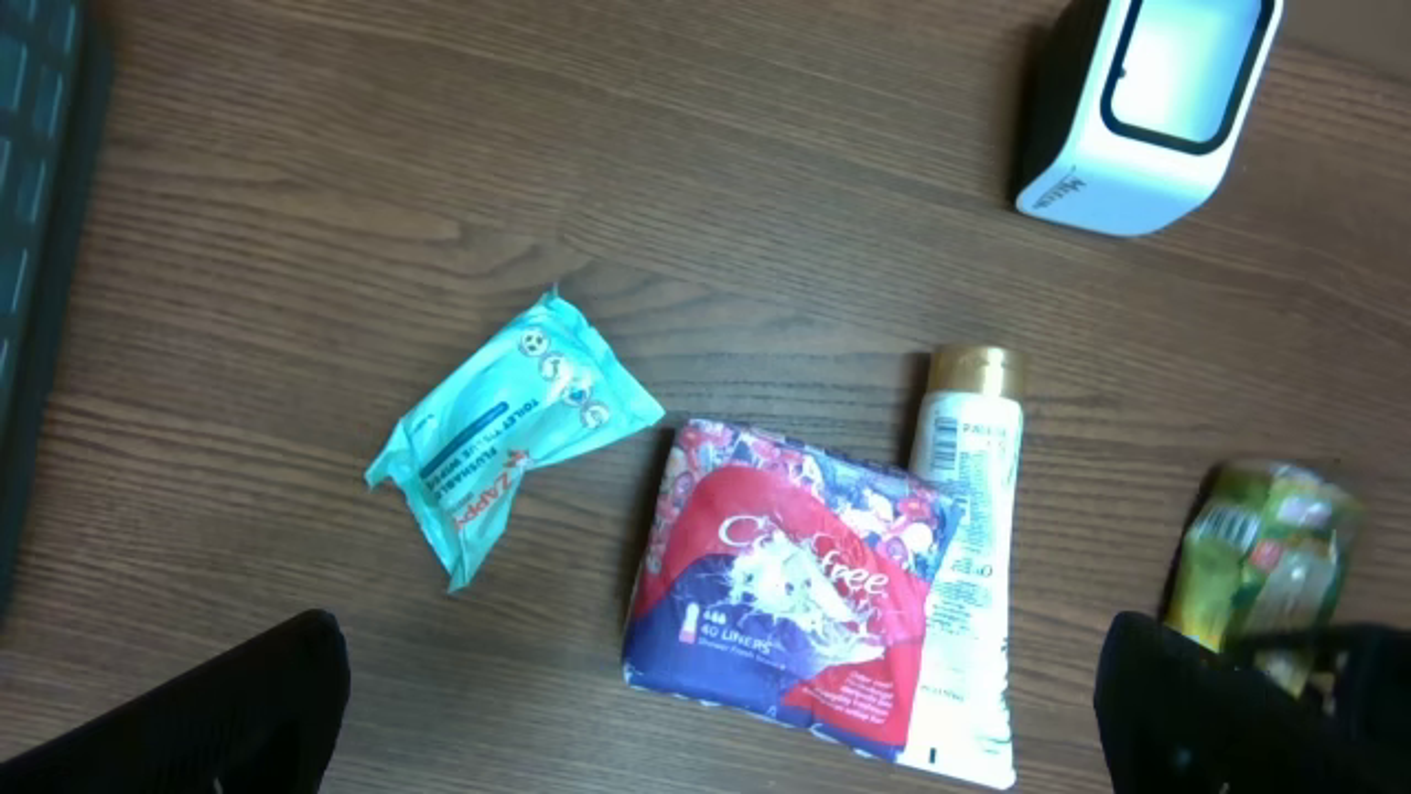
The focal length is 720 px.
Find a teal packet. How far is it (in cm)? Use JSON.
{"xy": [541, 398], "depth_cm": 33.0}
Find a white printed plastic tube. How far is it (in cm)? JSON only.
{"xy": [973, 415], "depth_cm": 34.0}
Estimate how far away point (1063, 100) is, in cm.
36.9
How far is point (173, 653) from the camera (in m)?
0.321
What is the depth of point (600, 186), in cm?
37.2
